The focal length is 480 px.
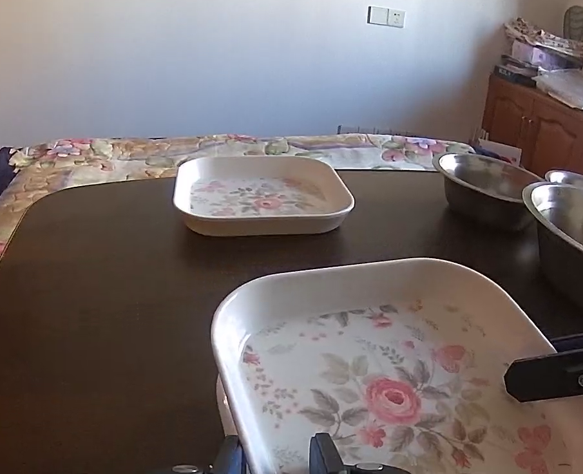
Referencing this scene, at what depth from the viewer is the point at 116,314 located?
28.4cm

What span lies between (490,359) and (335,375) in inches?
2.99

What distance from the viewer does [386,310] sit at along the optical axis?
0.225 m

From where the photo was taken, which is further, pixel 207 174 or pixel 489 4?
pixel 489 4

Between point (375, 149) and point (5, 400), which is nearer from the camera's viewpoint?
point (5, 400)

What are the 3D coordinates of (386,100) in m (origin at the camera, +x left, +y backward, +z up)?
(-0.455, -2.261, 0.683)

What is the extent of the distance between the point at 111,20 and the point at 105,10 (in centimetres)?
6.0

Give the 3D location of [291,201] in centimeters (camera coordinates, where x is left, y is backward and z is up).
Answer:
(0.0, -43.8, 3.2)

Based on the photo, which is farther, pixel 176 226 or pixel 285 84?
pixel 285 84

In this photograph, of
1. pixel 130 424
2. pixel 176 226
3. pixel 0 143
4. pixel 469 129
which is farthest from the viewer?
pixel 469 129

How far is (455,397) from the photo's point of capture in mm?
185

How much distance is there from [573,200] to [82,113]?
2.124 m

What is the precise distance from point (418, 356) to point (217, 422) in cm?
9.9

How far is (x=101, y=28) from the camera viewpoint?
6.181ft

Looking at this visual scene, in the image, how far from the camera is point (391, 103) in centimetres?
227.2

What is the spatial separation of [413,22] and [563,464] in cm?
229.6

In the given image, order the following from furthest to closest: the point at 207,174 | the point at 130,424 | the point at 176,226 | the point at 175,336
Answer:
the point at 207,174
the point at 176,226
the point at 175,336
the point at 130,424

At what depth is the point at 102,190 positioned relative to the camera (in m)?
0.465

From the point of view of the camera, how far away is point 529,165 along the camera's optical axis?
1997 mm

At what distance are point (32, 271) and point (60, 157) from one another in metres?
1.072

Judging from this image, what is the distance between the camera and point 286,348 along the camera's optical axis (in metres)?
0.199

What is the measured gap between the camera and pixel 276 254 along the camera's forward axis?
35.8 cm

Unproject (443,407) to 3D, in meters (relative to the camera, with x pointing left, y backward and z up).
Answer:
(-0.063, -0.181, -0.068)
